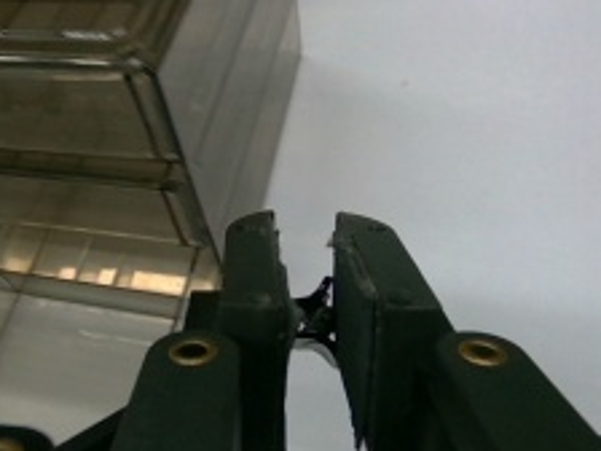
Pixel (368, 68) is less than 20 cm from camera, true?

no

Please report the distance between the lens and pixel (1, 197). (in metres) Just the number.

0.169

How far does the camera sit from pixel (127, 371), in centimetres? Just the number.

19.0

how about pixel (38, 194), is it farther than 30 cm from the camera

no

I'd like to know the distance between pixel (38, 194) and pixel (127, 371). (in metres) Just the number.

0.066

